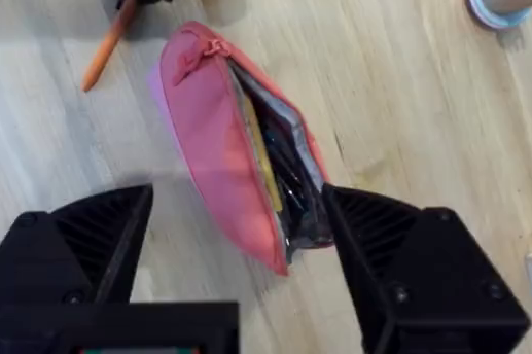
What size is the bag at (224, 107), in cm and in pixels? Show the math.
True span ~ 22.1 cm
Edge pixels: (181, 27), (300, 247)
Span in the image = sqrt((300 - 181)**2 + (247 - 27)**2) = 250 px
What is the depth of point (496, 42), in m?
0.429
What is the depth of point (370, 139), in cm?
40.3
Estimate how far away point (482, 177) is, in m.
0.427
